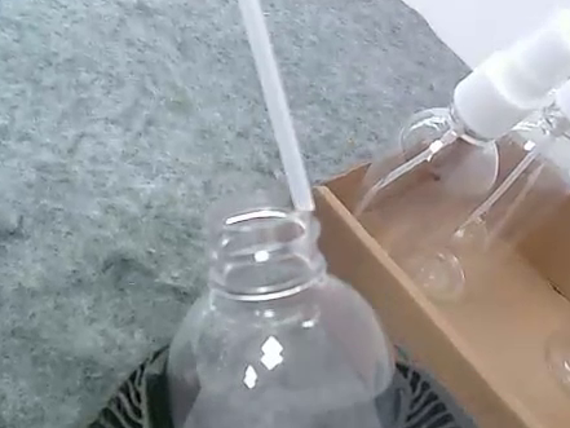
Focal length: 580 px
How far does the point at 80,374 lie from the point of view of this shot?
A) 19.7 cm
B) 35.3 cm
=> A) 19.7 cm
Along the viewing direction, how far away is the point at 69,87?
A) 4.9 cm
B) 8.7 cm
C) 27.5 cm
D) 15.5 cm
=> C) 27.5 cm
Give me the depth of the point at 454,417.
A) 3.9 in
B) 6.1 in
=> A) 3.9 in
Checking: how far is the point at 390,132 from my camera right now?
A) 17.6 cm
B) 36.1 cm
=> B) 36.1 cm
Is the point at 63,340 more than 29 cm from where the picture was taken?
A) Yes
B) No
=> B) No
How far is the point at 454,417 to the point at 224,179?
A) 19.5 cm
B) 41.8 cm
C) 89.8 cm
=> A) 19.5 cm
